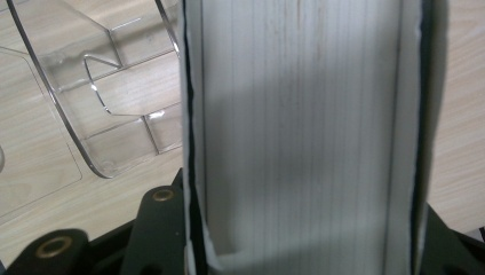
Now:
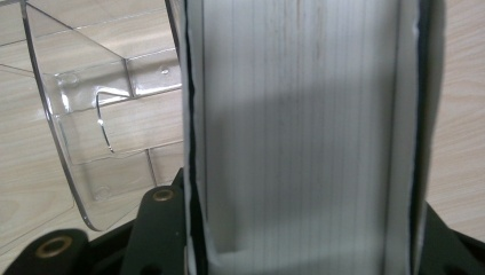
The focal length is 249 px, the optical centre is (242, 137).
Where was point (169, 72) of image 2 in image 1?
[154, 38]
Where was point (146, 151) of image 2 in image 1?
[143, 118]
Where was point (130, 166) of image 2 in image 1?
[130, 136]
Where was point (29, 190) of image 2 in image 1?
[38, 171]
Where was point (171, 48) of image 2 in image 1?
[152, 13]
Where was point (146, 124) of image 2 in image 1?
[140, 92]
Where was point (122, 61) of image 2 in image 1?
[107, 33]
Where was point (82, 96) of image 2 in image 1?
[75, 72]
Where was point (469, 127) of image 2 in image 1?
[459, 54]
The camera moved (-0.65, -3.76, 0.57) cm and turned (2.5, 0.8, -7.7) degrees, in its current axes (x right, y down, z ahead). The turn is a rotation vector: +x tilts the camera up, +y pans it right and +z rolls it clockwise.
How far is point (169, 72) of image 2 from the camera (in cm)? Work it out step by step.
Same point in image 1: (154, 38)
Lens distortion: small
Without the rotation = (154, 38) rotated by (-2.5, -0.8, 7.7) degrees = (165, 39)
Parallax in y = 39 - 72 = -33 px
Pixels from centre = 39 - 137 = -98 px
Depth = (focal length * move down - pixels from centre * move ahead) / parallax = (249 * (-3.76) - (-98) * 0.57) / (-33) = (-936.24 - (-55.86)) / (-33) = -880.38 / (-33) = 26.7 cm
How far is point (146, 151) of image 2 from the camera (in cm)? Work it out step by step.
Same point in image 1: (143, 118)
Lens distortion: small
Without the rotation = (143, 118) rotated by (-2.5, -0.8, 7.7) degrees = (142, 115)
Parallax in y = 115 - 151 = -36 px
Pixels from centre = 115 - 137 = -22 px
Depth = (focal length * move down - pixels from centre * move ahead) / parallax = (249 * (-3.76) - (-22) * 0.57) / (-36) = (-936.24 - (-12.54)) / (-36) = -923.7 / (-36) = 25.7 cm
